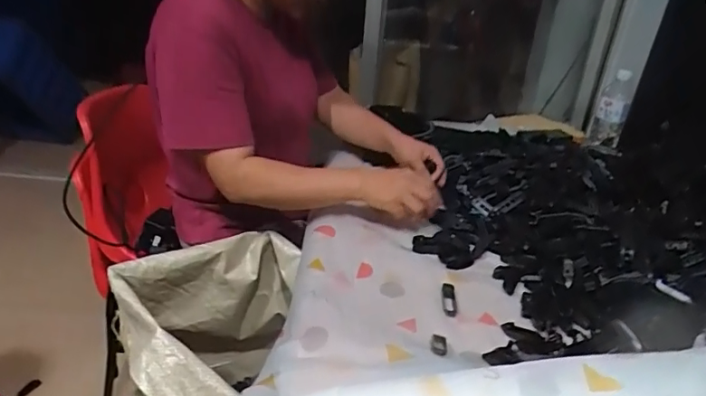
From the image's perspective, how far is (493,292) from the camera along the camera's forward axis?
668mm

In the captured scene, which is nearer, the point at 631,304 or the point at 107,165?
the point at 631,304

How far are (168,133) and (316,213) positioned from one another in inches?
15.70

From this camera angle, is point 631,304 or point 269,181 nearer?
point 631,304

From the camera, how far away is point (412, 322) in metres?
0.605

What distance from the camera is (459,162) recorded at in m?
0.965

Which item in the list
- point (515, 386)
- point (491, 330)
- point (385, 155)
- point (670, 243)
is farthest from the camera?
point (385, 155)

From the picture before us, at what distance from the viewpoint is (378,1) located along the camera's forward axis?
1571 mm

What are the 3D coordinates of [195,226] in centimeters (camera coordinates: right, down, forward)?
(-28.3, 5.1, 91.0)

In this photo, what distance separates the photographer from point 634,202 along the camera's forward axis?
0.820m

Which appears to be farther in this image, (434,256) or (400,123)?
(400,123)

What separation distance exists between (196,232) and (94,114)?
342mm

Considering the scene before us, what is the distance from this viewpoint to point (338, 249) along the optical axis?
726 millimetres

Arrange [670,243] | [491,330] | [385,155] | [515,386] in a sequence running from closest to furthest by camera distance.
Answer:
[515,386] → [491,330] → [670,243] → [385,155]

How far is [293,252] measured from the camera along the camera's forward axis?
82.6 centimetres

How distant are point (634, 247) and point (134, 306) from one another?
0.681 m

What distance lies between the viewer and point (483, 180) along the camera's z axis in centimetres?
84.0

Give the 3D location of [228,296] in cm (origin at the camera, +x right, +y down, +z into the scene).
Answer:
(-20.8, 16.4, 84.4)

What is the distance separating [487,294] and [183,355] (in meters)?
0.400

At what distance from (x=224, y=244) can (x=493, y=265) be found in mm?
418

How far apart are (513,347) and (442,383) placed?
0.507 ft

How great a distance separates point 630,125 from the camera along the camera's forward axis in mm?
1039

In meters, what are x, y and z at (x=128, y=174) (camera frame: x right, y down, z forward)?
(-0.483, -0.050, 1.084)
